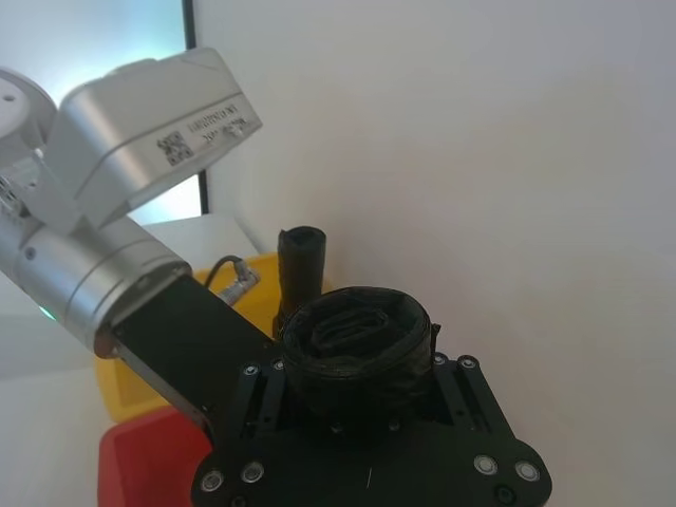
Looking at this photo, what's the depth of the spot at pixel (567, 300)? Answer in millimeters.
About 238 millimeters from the camera.

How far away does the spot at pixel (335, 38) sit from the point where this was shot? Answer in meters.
0.395 meters.

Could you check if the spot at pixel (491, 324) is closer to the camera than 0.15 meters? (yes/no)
no

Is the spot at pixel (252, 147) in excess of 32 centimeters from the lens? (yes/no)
yes

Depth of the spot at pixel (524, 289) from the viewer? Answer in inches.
10.3 inches from the camera.

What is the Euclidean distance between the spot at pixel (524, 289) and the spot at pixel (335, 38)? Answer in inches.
I get 11.5 inches.

